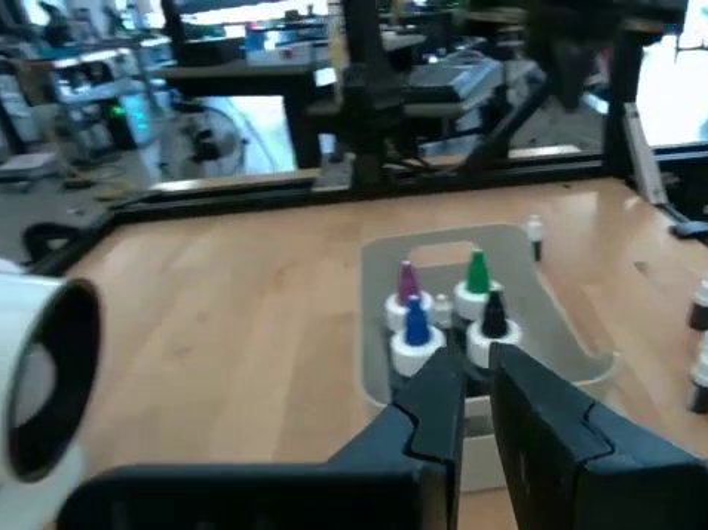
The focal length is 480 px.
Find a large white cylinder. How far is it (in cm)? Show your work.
Position in the image: (23, 316)
Opposite edges: (24, 275), (24, 481)
Span in pixels = 481 - 275 = 206 px
Real span: about 10.2 cm
Depth = focal length * real span / span in pixels = 480 * 10.2 / 206 = 23.8 cm
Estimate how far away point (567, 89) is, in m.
0.38
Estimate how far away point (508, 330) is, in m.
0.25
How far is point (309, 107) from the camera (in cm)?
101.2
